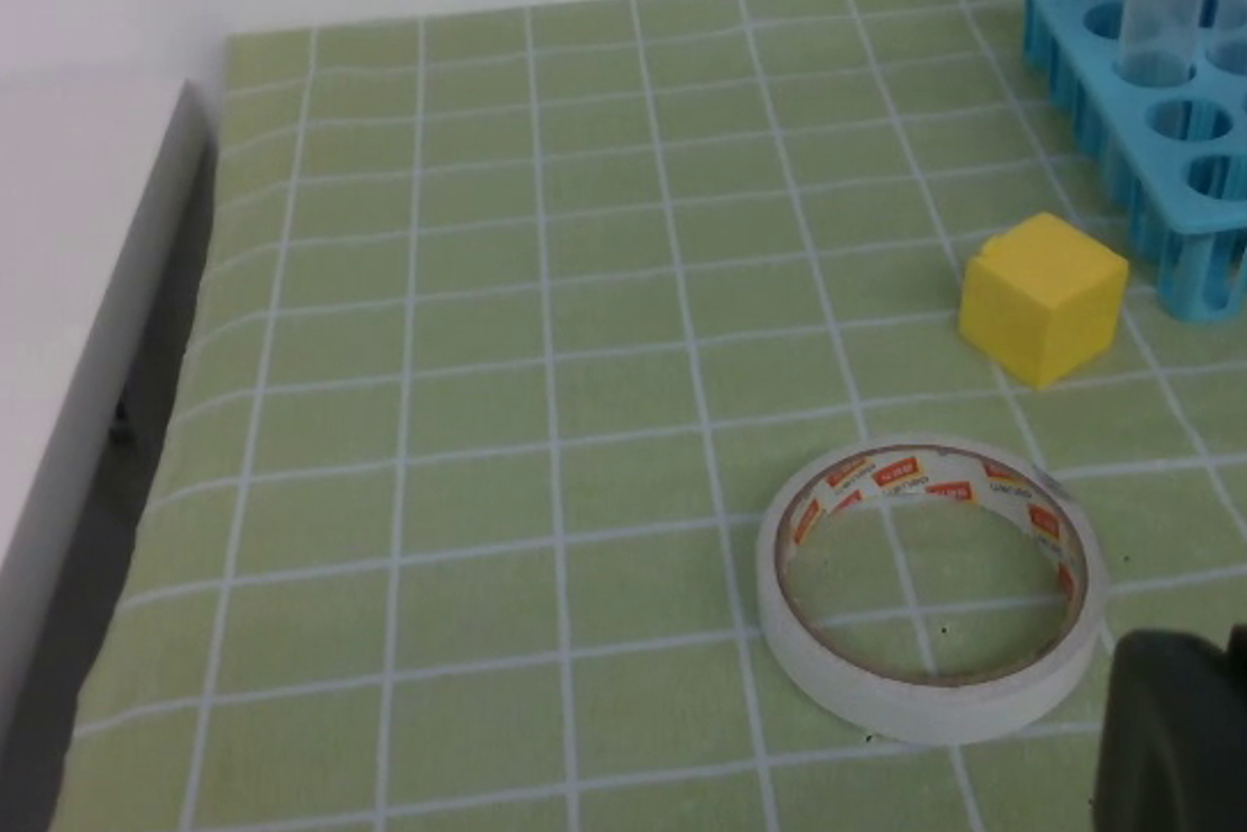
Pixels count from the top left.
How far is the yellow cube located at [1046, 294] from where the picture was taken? 44.6 cm
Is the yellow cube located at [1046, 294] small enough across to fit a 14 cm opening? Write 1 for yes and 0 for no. 1
